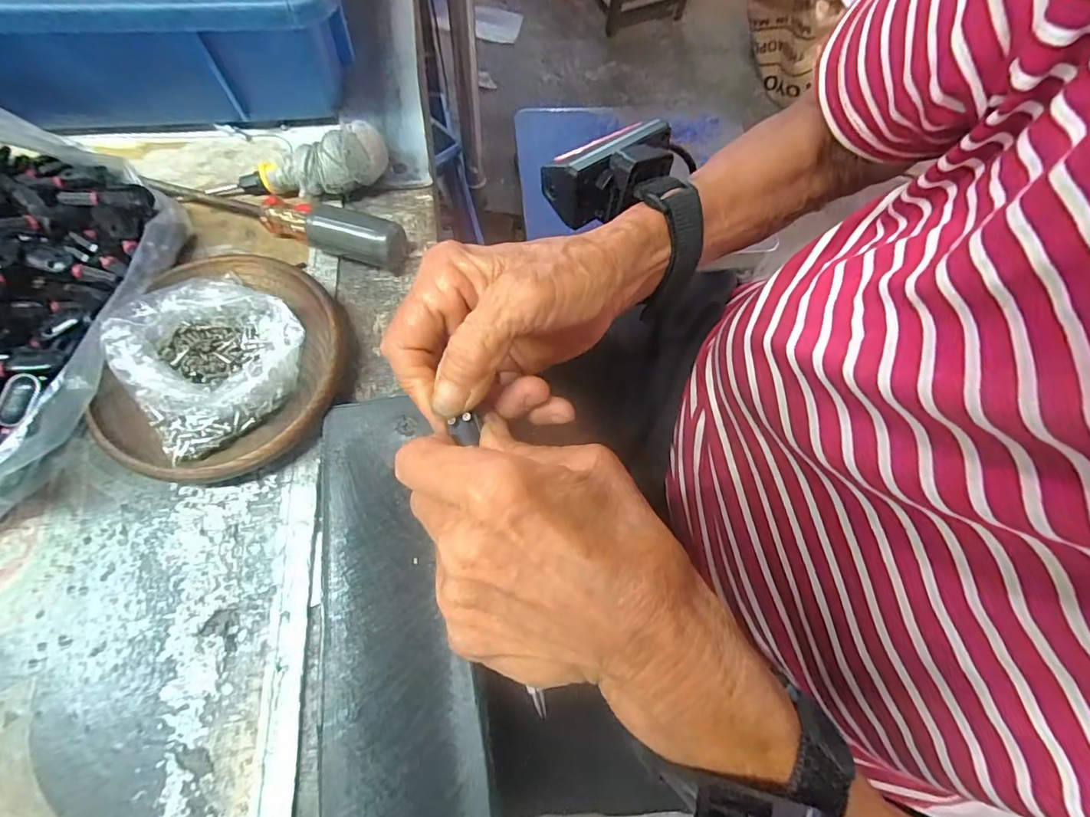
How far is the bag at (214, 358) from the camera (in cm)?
22.9
